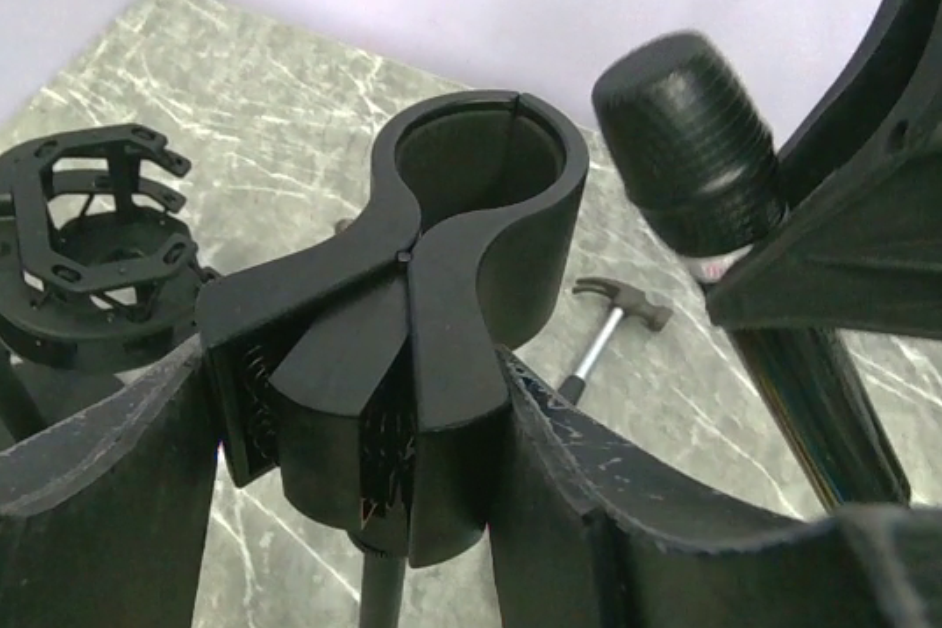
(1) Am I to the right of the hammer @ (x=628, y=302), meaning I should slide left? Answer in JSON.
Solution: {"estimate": false}
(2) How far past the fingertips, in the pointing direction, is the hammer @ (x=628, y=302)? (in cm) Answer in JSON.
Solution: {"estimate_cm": 22.2}
